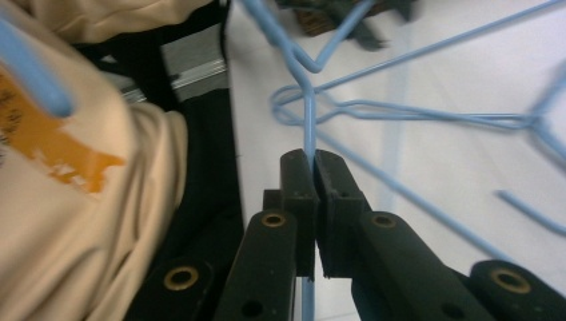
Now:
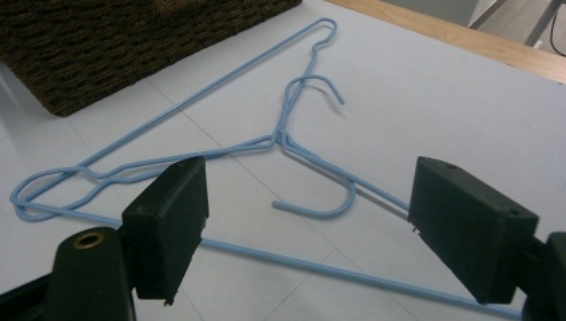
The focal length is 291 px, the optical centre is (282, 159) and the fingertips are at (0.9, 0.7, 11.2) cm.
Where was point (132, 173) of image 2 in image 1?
[363, 109]
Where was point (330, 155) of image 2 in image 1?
out of view
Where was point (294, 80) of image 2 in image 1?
out of view
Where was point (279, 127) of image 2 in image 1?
[541, 110]
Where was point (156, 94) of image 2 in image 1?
[398, 32]
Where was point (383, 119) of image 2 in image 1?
out of view
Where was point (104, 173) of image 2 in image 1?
[339, 102]
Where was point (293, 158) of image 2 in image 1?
[542, 151]
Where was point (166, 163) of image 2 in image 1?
[393, 110]
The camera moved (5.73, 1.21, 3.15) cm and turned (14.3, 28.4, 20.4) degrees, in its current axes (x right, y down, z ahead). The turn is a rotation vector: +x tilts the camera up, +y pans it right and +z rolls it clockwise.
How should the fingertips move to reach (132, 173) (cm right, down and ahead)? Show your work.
In image 1: (363, 109)
Lens distortion: small
With the camera's turn undone = (363, 109) rotated by (-14.3, -28.4, -20.4) degrees = (209, 183)
Disparity in x = 209 - 132 = 77 px
Pixels from centre = 209 - 282 = -73 px
Depth = (focal length * move right - pixels from centre * move ahead) / disparity = (291 * 5.73 - (-73) * 3.15) / 77 = (1667.43 - (-229.95)) / 77 = 1897.38 / 77 = 24.6 cm
Right of the camera = (x - centre x) * depth / focal length = (132 - 282) * 24.6 / 291 = -12.7 cm
Down from the camera = (y - centre y) * depth / focal length = (173 - 159) * 24.6 / 291 = 1.2 cm
From the fingertips = (right, down, depth) - fingertips = (-12.7, 1.2, 24.6) - (0.9, 0.7, 11.2) = (-13.6, 0.5, 13.4) cm
Between the fingers? no
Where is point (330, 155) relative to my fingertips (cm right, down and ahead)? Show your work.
In image 1: out of view, so can't triangulate
Depth ≈ 25.3 cm
Right of the camera = (x - centre x) * depth / focal length = (330 - 282) * 25.3 / 291 = 4.2 cm
Down from the camera = (y - centre y) * depth / focal length = (155 - 159) * 25.3 / 291 = -0.3 cm
From the fingertips = (right, down, depth) - fingertips = (4.2, -0.3, 25.3) - (0.9, 0.7, 11.2) = (3.3, -1.0, 14.1) cm
Between the fingers? no
